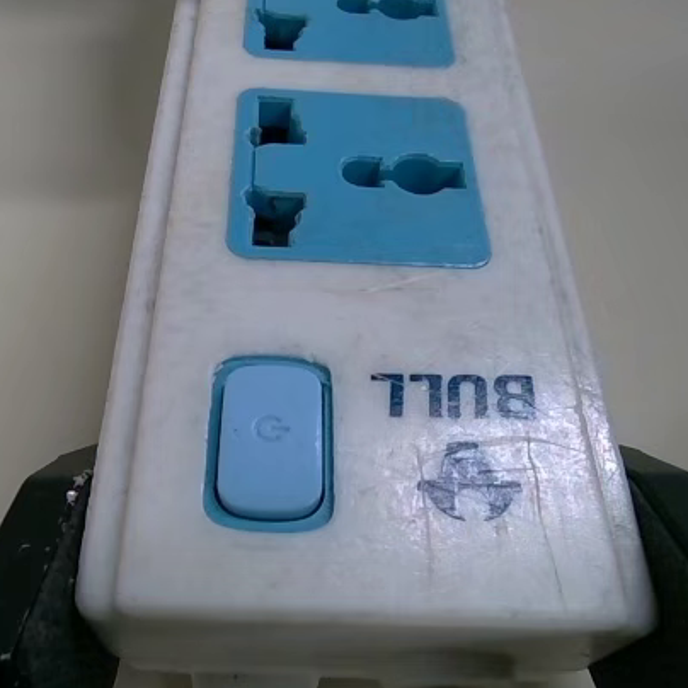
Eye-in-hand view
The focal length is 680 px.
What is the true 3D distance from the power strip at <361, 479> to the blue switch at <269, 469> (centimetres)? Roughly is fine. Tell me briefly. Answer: roughly 1 cm
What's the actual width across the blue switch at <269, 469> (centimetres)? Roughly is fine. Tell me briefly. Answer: Best guess: 1 cm.
